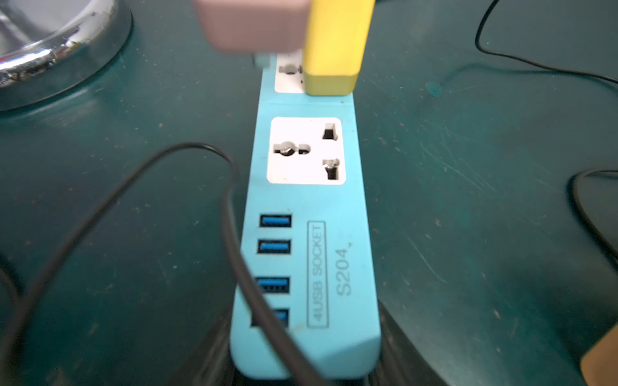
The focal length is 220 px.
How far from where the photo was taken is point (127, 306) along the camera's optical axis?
90mm

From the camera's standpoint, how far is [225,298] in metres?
0.093

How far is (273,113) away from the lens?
0.318ft

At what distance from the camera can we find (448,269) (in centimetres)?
10.4

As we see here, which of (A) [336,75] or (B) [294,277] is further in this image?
(A) [336,75]

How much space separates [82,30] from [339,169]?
188 millimetres

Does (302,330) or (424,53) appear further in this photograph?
(424,53)

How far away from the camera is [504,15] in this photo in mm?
192

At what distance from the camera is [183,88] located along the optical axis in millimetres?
138

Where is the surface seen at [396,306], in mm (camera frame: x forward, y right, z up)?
(96, 40, -49)

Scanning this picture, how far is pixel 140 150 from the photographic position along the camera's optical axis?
11.8 cm

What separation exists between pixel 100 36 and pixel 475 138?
254 millimetres

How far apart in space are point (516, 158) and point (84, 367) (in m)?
0.232

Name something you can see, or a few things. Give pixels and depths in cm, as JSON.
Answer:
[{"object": "light-blue rectangular power strip", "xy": [351, 206], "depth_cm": 8.2}]

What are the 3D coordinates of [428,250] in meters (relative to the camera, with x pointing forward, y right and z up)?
(0.106, 0.060, -0.029)

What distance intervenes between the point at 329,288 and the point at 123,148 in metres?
0.128

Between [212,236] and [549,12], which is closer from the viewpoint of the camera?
[212,236]

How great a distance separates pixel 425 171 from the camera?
12.4 centimetres
